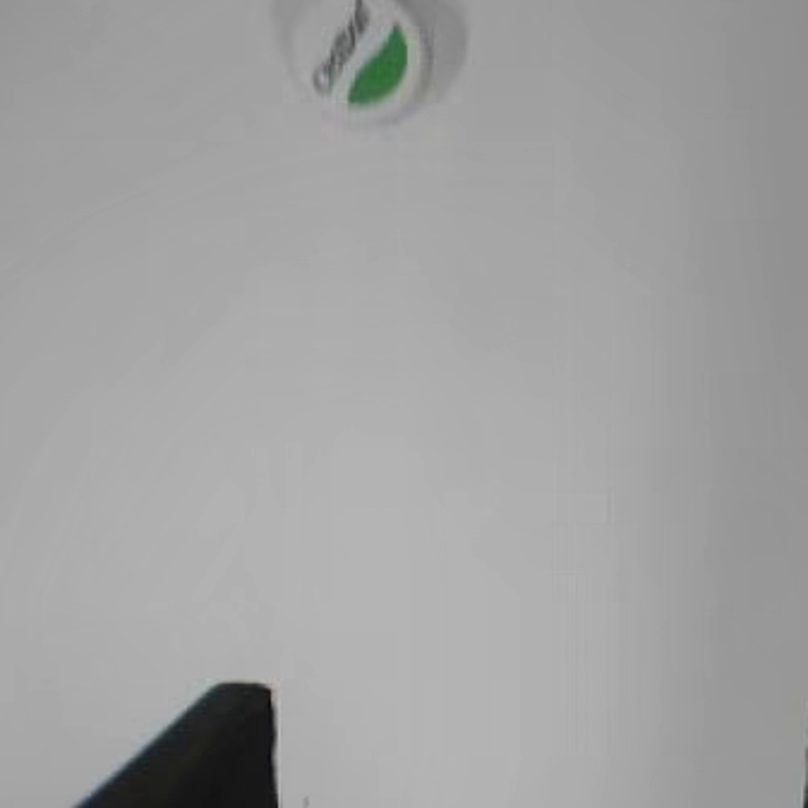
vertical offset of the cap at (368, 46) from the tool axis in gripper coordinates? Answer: Up: 5.9 centimeters
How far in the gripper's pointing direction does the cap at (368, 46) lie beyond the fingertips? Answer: 21.2 centimeters
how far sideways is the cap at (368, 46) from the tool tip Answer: Left: 3.9 centimeters
